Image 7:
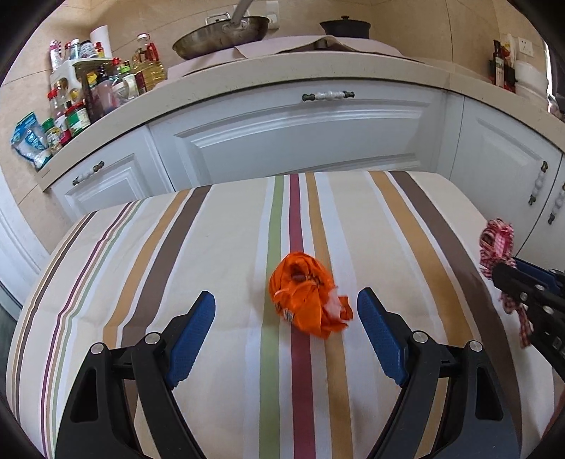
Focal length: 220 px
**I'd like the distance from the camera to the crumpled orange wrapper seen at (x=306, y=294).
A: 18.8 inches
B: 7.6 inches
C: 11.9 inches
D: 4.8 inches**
D

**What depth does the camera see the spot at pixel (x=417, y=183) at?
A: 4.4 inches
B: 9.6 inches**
B

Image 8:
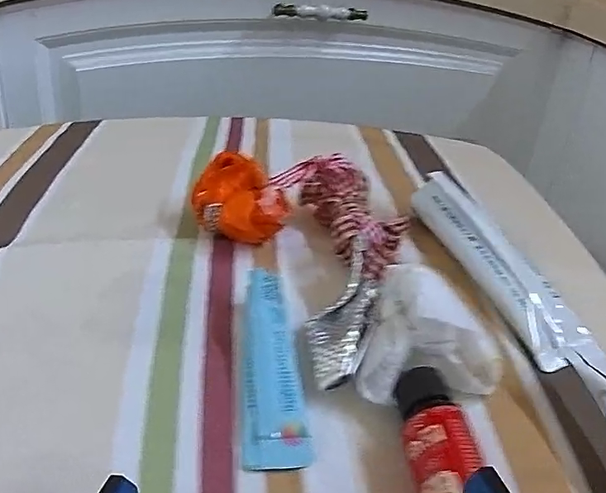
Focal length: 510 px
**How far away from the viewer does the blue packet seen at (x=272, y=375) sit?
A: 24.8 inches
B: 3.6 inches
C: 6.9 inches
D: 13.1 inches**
C

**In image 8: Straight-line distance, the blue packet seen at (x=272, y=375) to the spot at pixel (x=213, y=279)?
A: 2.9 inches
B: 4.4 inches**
A

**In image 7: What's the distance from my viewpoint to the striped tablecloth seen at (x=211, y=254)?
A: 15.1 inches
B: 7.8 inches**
B

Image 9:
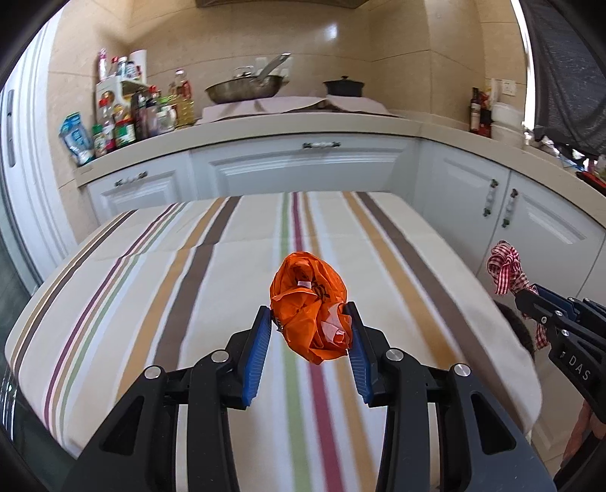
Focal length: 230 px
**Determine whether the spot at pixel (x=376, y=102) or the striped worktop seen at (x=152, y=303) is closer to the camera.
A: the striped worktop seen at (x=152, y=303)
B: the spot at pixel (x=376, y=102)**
A

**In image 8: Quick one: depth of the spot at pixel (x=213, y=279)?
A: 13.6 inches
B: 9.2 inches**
B

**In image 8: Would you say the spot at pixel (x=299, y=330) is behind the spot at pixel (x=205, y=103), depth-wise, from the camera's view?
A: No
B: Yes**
A

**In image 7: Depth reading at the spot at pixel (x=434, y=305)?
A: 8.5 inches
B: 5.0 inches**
B

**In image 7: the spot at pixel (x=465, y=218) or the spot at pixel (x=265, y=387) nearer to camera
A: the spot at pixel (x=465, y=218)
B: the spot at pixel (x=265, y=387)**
B

